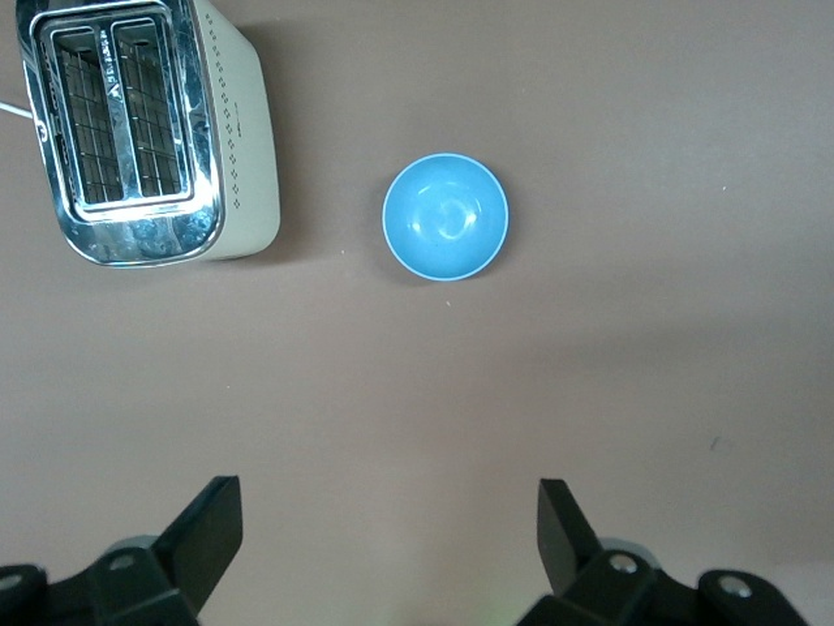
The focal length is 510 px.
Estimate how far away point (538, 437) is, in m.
0.628
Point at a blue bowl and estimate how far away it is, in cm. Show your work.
Pixel: (445, 209)
Edges: (445, 154), (445, 279)
Size in the image = 279 - 154 = 125 px
Physical size ≈ 13.5 cm
Depth = focal length * physical size / size in the image = 510 * 13.5 / 125 = 55.1 cm
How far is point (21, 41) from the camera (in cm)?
42.1
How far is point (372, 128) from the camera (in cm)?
58.4
